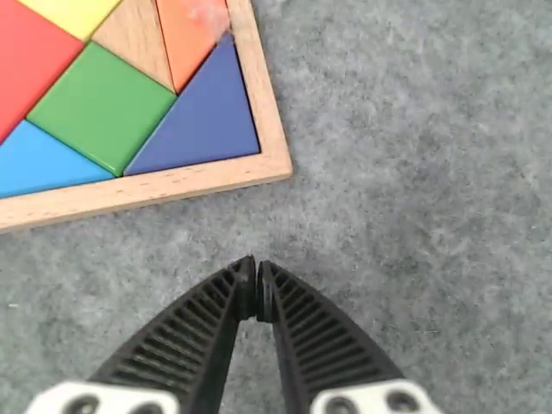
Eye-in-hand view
camera to the tray at (x=172, y=183) distance pls
Answer:
138 millimeters
For this image, is the point at (x=313, y=136) less than 330 millimeters away from the camera?
Answer:
yes
The point at (x=511, y=44) from the tray at (x=172, y=183), distance?
Answer:
165 millimeters
Tell me the distance from the viewpoint to the point at (x=466, y=267).
Answer:
155 millimeters
